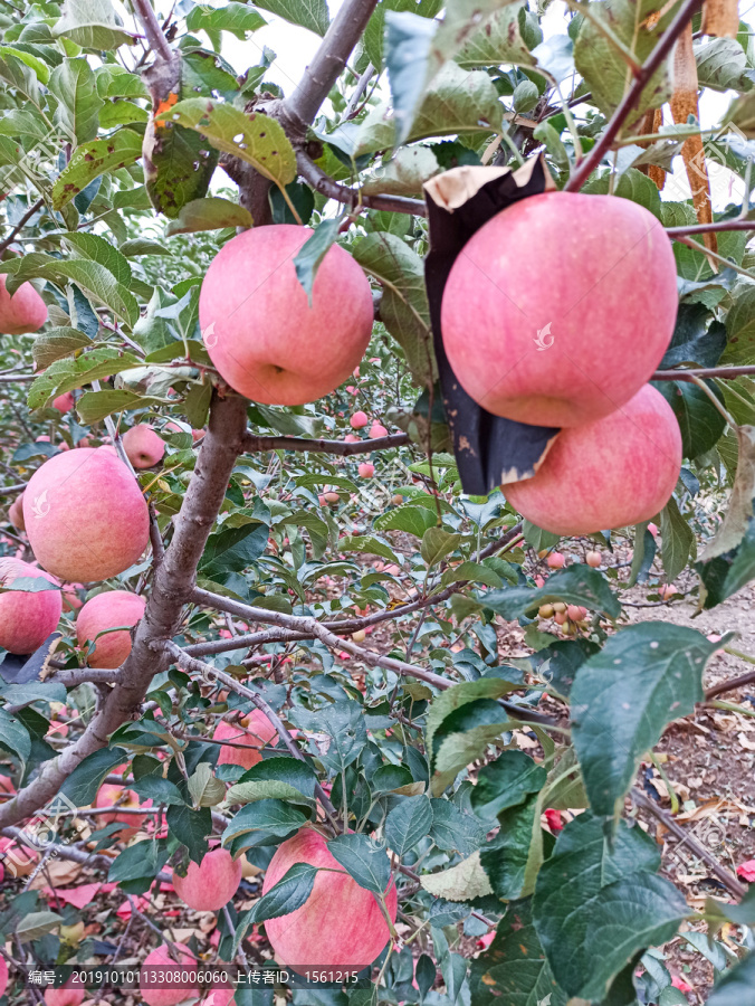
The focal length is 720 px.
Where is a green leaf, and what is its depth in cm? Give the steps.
Position in the image: (633, 702)
Edges: (586, 789), (678, 626)
Apparent size = √((678 − 586)² + (789 − 626)²) = 187 px
True size ≈ 5.9 cm
Distance = focal length × true size ÷ apparent size = 720 × 5.9 ÷ 187 = 22.7 cm
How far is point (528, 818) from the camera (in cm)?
27.9
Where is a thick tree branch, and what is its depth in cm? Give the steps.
Position in the image: (346, 645)
Edges: (196, 591), (551, 722)
Apparent size = √((551 − 196)² + (722 − 591)²) = 378 px
True size ≈ 22.3 cm
Distance = focal length × true size ÷ apparent size = 720 × 22.3 ÷ 378 = 42.5 cm
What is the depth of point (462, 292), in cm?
25.9
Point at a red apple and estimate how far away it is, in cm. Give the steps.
Position in the image: (560, 309)
Edges: (470, 394), (653, 217)
Apparent size = √((653 − 470)² + (394 − 217)²) = 255 px
True size ≈ 8.7 cm
Distance = focal length × true size ÷ apparent size = 720 × 8.7 ÷ 255 = 24.6 cm
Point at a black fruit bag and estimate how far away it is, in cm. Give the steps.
Position in the image: (448, 236)
Edges: (468, 169), (488, 491)
Apparent size = √((488 − 468)² + (491 − 169)²) = 323 px
True size ≈ 12.6 cm
Distance = focal length × true size ÷ apparent size = 720 × 12.6 ÷ 323 = 28.1 cm
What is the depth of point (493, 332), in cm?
25.1
